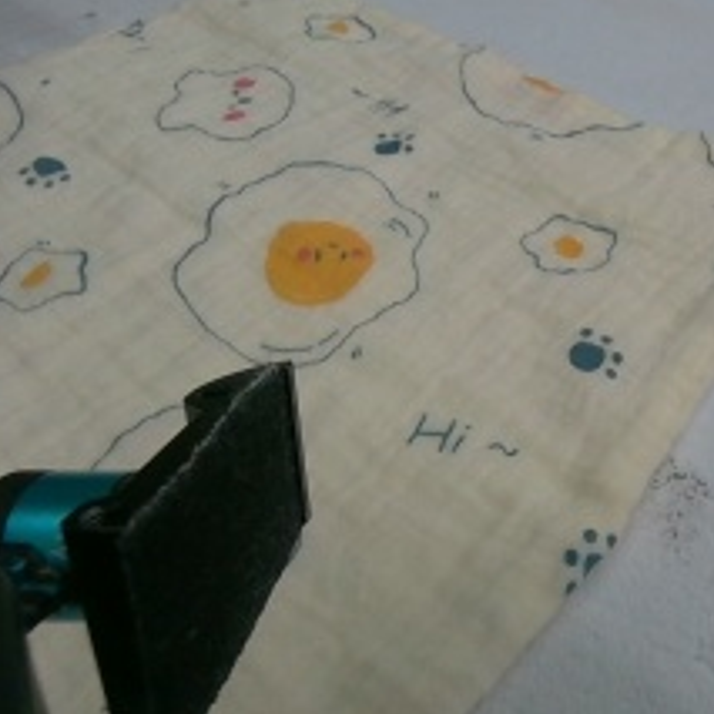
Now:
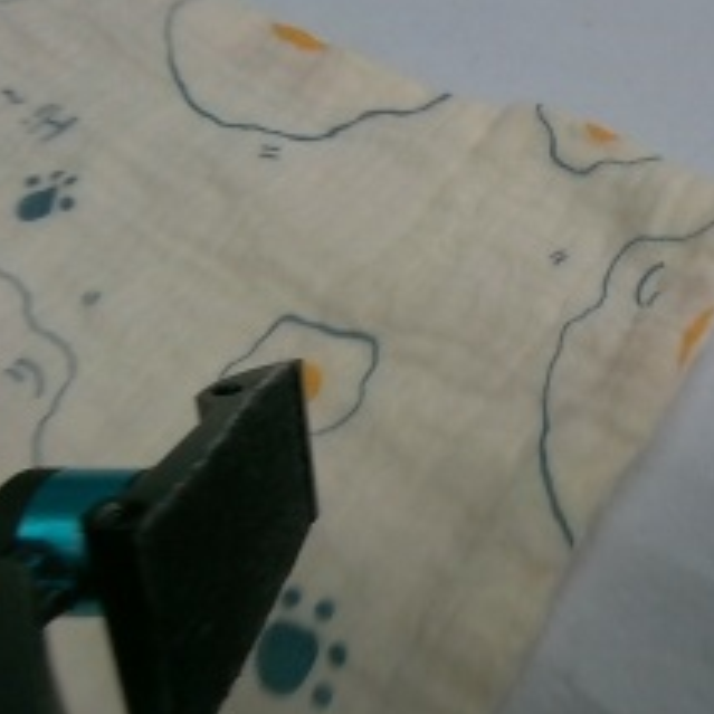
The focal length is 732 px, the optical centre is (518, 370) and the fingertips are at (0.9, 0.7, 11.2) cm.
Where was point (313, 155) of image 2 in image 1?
[561, 143]
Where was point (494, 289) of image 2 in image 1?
[683, 216]
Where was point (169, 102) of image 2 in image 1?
[465, 106]
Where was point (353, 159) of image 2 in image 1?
[587, 147]
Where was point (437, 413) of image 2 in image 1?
[656, 267]
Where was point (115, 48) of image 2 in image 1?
[424, 75]
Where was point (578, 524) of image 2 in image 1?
out of view
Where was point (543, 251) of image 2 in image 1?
[708, 203]
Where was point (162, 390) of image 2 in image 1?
[486, 243]
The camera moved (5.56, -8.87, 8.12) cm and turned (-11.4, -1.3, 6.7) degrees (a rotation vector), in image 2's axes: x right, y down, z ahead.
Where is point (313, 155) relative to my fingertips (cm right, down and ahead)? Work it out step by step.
Match in image 1: (561, 143)
Lens distortion: small
Corrected for the turn = (561, 143) rotated by (11.4, 1.3, -6.7) degrees = (544, -35)
Disparity in x = 544 − 313 = 231 px
Pixels from centre = 544 − 518 = 26 px
Depth = (focal length × move right − pixels from centre × move ahead) / disparity = (732 × 5.56 − 26 × 8.12) / 231 = (4069.92 − 211.12) / 231 = 3858.8 / 231 = 16.7 cm
Right of the camera = (x − centre x) × depth / focal length = (313 − 518) × 16.7 / 732 = -4.7 cm
Down from the camera = (y − centre y) × depth / focal length = (155 − 370) × 16.7 / 732 = -4.9 cm
Offset = (right, down, depth) − fingertips = (-4.7, -4.9, 16.7) − (0.9, 0.7, 11.2) = (-5.6, -5.6, 5.5) cm
Would the fingertips close on that exact spot? no
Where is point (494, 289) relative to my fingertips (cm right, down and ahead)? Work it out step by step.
Match in image 1: (683, 216)
Lens distortion: small
Corrected for the turn = (683, 216) rotated by (11.4, 1.3, -6.7) degrees = (683, 33)
Disparity in y = 33 − 289 = -256 px
Pixels from centre = 33 − 370 = -337 px
Depth = (focal length × move down − pixels from centre × move ahead) / disparity = (732 × (-8.87) − (-337) × 8.12) / (-256) = (-6492.84 − (-2736.44)) / (-256) = -3756.4 / (-256) = 14.7 cm
Right of the camera = (x − centre x) × depth / focal length = (494 − 518) × 14.7 / 732 = -0.5 cm
Down from the camera = (y − centre y) × depth / focal length = (289 − 370) × 14.7 / 732 = -1.6 cm
Offset = (right, down, depth) − fingertips = (-0.5, -1.6, 14.7) − (0.9, 0.7, 11.2) = (-1.4, -2.3, 3.5) cm
Would the fingertips close on that exact spot? no
